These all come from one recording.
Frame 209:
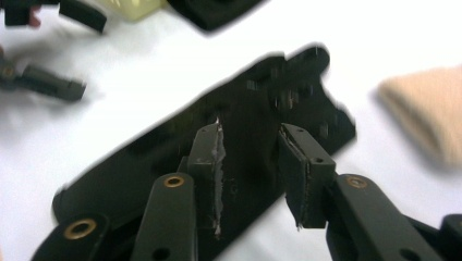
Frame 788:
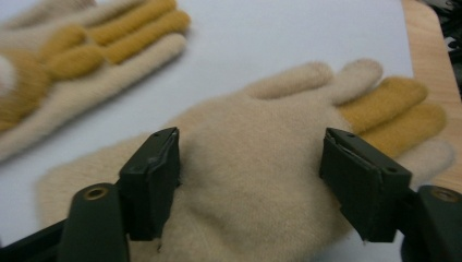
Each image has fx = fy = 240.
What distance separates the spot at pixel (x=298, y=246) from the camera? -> around 8.4 centimeters
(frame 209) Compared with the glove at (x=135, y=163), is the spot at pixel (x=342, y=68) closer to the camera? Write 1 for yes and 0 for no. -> 0
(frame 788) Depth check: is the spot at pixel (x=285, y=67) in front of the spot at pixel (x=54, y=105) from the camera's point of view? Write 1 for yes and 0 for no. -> 0
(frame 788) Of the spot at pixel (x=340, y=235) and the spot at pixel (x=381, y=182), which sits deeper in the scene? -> the spot at pixel (x=340, y=235)
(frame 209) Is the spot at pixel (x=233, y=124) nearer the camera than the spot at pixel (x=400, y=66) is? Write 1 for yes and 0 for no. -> 1
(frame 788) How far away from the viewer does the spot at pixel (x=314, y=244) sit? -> around 8.5 centimeters
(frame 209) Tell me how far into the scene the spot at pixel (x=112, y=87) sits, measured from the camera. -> around 21.3 centimeters
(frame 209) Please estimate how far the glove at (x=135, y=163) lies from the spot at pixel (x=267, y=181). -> around 9.0 centimeters
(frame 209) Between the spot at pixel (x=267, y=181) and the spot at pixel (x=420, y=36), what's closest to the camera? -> the spot at pixel (x=267, y=181)
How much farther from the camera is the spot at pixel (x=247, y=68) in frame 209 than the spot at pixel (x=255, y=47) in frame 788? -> 3.3 centimeters
